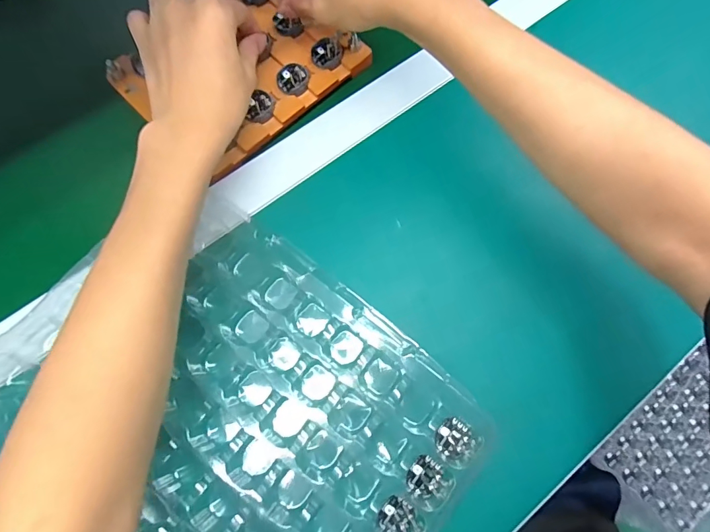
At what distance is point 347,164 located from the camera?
374 millimetres

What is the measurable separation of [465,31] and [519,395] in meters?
0.271

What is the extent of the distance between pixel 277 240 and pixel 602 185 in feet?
0.743

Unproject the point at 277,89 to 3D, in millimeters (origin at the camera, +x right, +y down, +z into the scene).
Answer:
(-68, -154, 366)

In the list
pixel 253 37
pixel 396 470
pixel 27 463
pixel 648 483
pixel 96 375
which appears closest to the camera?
pixel 27 463

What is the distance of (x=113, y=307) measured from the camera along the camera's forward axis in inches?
8.90

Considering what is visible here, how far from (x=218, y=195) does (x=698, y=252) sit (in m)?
0.321

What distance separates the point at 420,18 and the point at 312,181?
0.152 meters

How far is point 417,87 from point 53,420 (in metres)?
0.347

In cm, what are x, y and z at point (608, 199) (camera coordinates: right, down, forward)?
(15.2, -4.0, 24.1)

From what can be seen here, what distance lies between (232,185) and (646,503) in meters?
0.687

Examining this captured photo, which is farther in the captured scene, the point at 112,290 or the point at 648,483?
the point at 648,483

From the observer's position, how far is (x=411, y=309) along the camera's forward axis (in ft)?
1.191

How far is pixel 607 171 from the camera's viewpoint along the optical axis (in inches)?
9.18

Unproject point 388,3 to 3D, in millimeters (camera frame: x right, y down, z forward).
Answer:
(23, -179, 281)

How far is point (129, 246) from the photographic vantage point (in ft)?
0.781

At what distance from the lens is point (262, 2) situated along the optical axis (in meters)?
0.394

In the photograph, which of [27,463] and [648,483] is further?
[648,483]

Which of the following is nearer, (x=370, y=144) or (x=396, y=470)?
(x=396, y=470)

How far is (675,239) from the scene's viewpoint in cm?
22.0

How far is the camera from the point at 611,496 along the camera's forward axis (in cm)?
40.4

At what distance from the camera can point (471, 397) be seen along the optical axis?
1.107 feet

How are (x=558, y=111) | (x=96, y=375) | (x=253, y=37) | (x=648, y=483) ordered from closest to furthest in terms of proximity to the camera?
(x=96, y=375) < (x=558, y=111) < (x=253, y=37) < (x=648, y=483)
